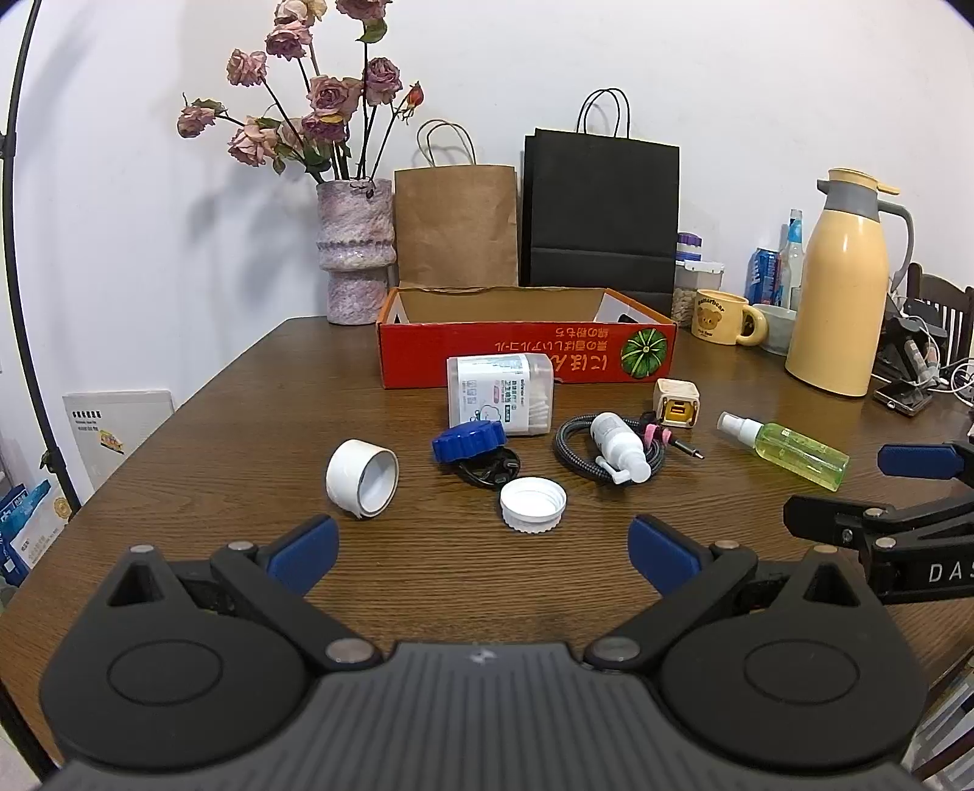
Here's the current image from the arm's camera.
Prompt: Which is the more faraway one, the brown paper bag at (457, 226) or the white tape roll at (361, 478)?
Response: The brown paper bag.

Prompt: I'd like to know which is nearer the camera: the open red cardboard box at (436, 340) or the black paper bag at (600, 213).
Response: The open red cardboard box.

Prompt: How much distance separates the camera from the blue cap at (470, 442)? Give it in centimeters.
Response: Approximately 31.2 centimeters.

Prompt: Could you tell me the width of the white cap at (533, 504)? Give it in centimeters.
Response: Best guess: 4.1 centimeters.

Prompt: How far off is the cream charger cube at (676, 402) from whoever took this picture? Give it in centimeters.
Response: The depth is 39.8 centimeters.

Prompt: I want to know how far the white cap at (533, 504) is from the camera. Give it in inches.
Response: I'd say 10.8 inches.

